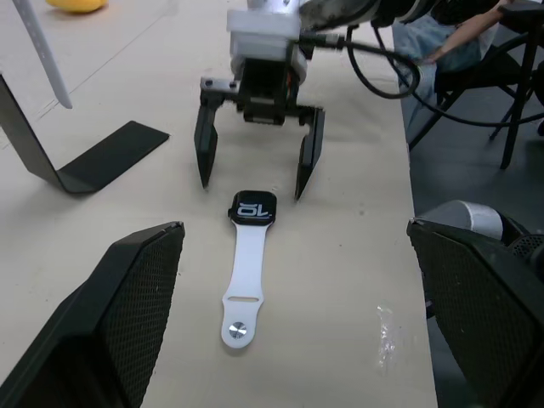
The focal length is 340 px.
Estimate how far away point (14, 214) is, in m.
0.28
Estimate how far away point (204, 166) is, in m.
0.28
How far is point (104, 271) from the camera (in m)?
0.07
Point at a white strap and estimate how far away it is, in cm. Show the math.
Location: (242, 299)
Endpoints: (230, 285), (261, 287)
Size in pixels = sqrt((261 - 230)^2 + (287 - 285)^2) = 31 px
Physical size: about 2.2 cm
Distance from the camera = focal length * physical size / size in pixels = 340 * 2.2 / 31 = 24.1 cm
